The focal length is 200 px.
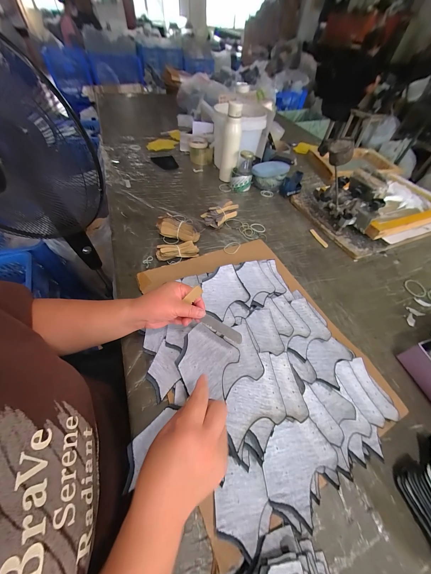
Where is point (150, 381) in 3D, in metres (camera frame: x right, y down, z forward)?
(-0.112, 0.163, 0.345)

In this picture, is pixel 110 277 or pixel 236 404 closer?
pixel 236 404

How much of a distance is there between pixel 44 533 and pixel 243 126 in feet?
3.196

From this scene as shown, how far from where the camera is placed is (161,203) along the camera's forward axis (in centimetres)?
68.1

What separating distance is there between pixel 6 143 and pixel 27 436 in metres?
0.504

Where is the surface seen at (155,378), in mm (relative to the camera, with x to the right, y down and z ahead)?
(-104, 158, 346)

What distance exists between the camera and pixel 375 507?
0.270 metres

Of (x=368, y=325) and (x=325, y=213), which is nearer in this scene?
(x=368, y=325)

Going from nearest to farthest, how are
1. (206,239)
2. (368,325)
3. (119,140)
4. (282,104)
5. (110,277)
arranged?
(368,325)
(206,239)
(110,277)
(119,140)
(282,104)

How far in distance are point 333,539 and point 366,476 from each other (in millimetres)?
90

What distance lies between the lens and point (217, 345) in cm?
36.8

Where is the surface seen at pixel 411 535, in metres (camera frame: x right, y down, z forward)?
(0.251, 0.319, 0.257)

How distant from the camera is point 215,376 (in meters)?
0.332

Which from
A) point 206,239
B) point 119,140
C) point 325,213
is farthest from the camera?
point 119,140

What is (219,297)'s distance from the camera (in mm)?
435

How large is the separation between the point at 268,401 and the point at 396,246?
0.641 meters

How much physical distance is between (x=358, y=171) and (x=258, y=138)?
1.341ft

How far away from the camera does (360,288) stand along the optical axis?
520 mm

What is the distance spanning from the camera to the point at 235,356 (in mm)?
346

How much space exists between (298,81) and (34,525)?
2629mm

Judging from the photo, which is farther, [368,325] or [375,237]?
[375,237]

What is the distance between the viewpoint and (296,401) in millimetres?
314

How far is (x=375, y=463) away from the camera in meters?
0.300
